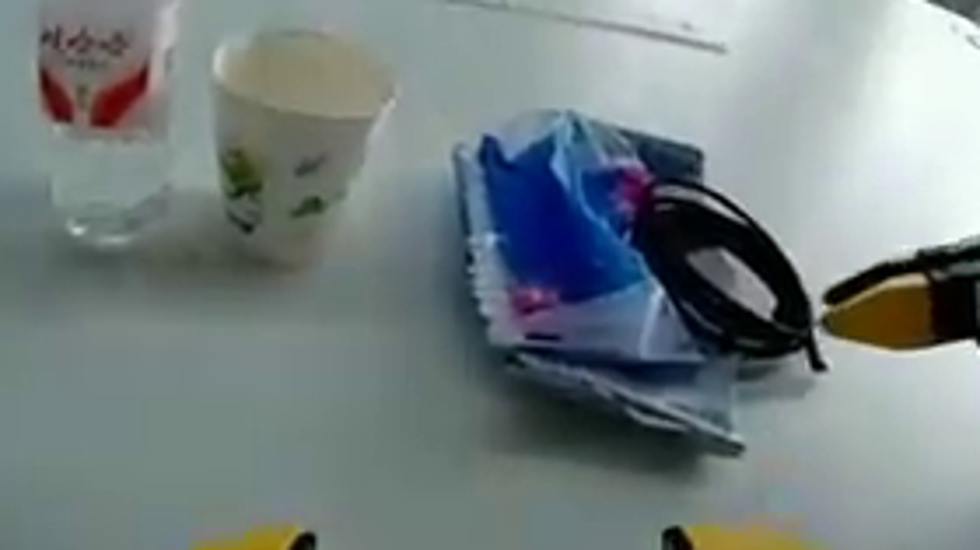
> Please tell me the depth of the white paper cup as seen from the camera. Answer in centimetres.
~26.9 centimeters
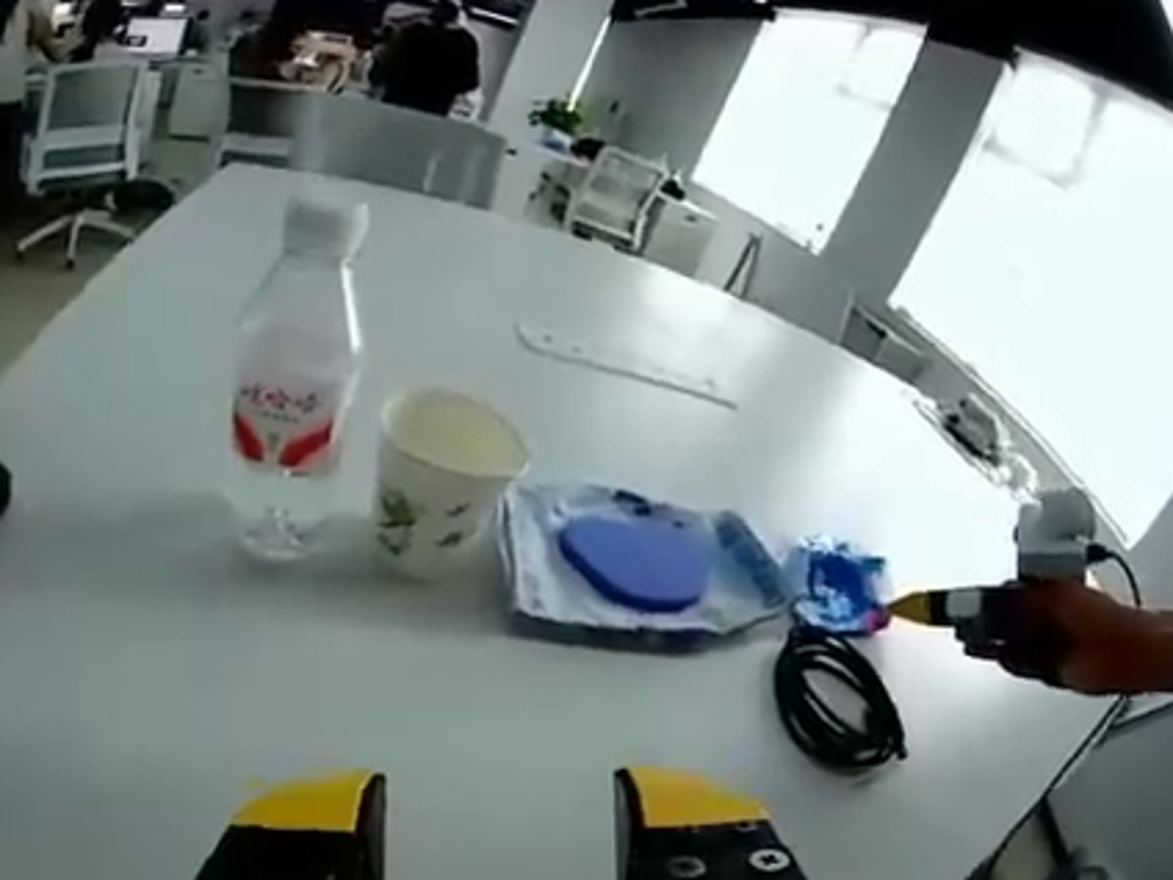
> Please tell me the depth of the paper cup as seen from the camera. Answer in centimetres.
~27.8 centimeters
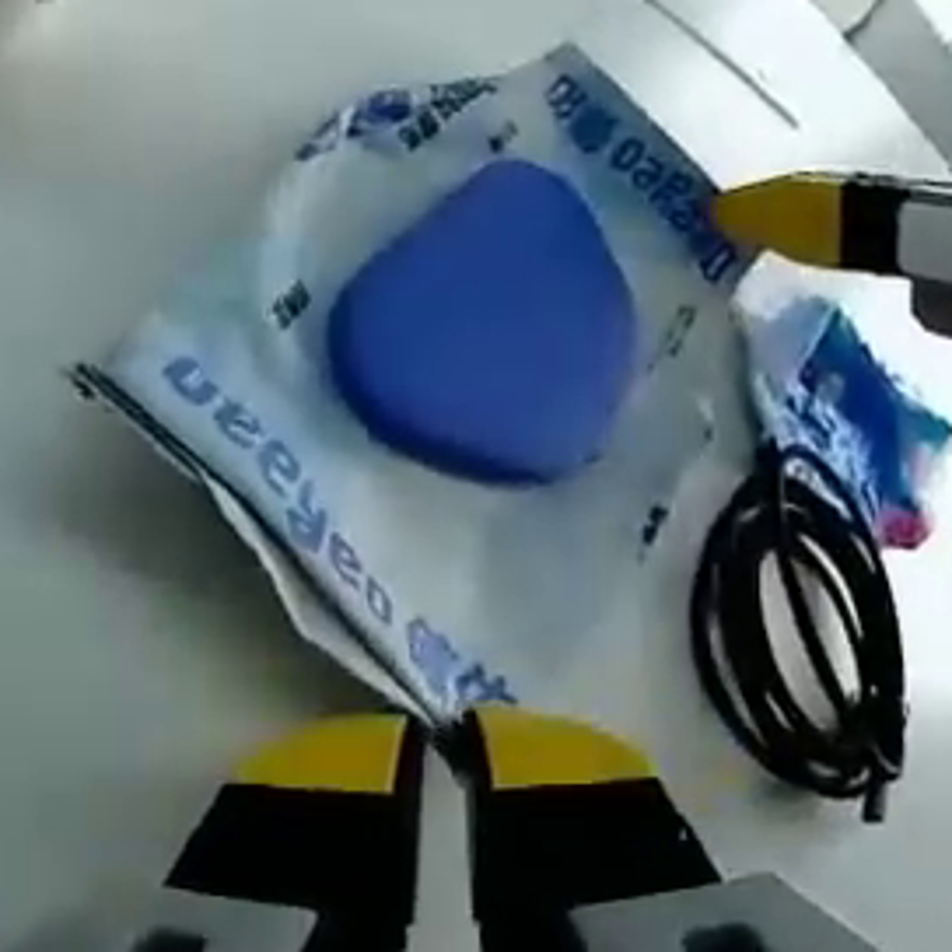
> Please tell me the depth of the blue disc as seen from the camera. Answer in centimetres.
~16.5 centimeters
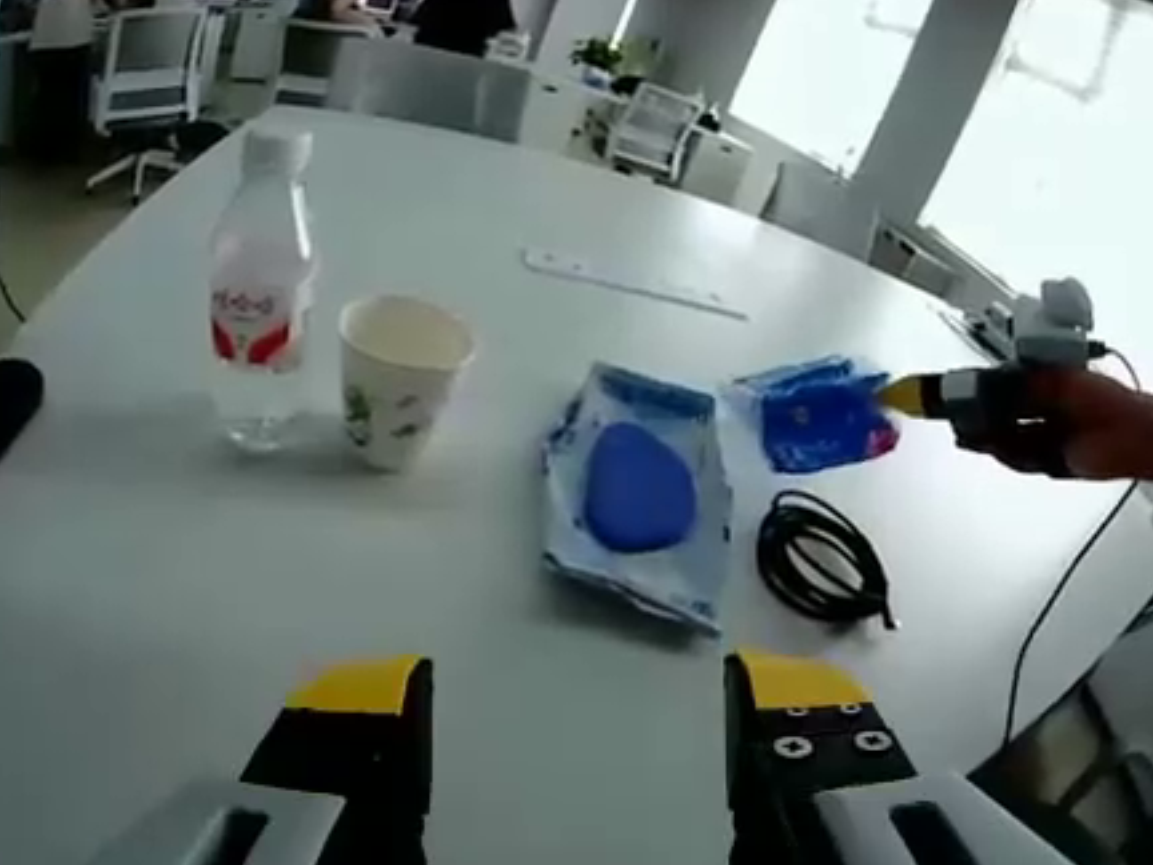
> Please tell me the depth of the white paper cup as seen from the camera. Answer in centimetres.
~30.3 centimeters
